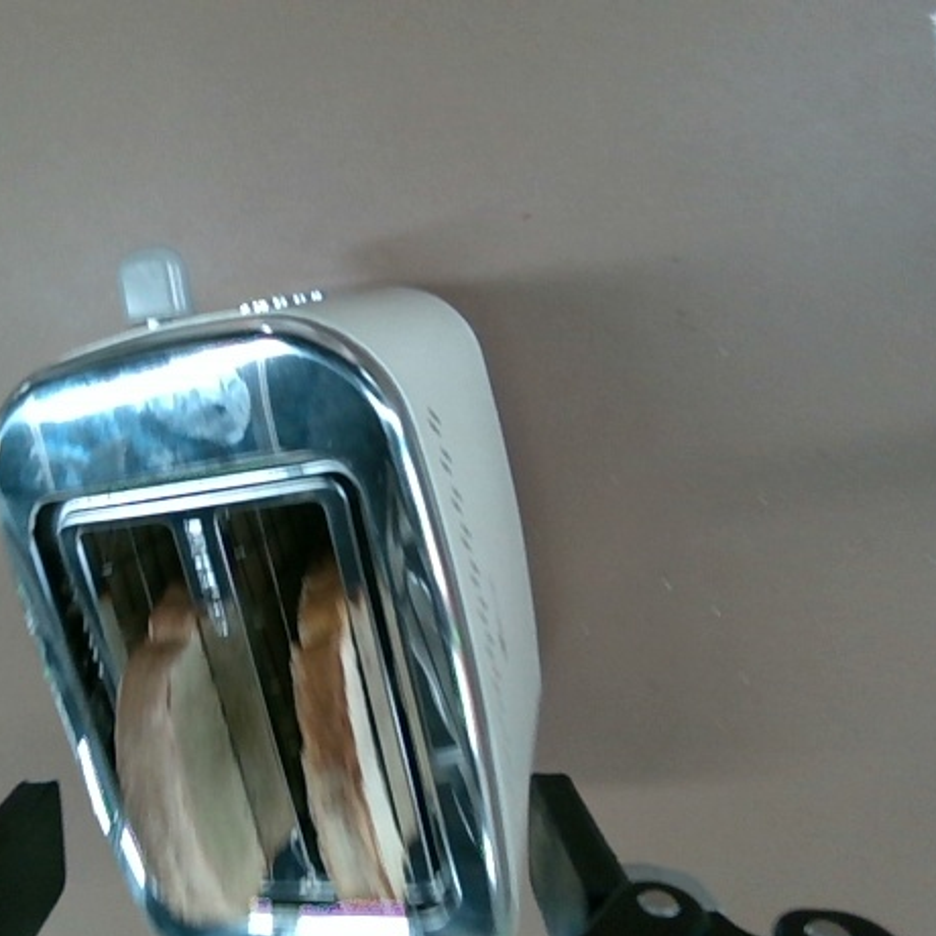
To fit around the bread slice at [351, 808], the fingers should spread 0.020 m.
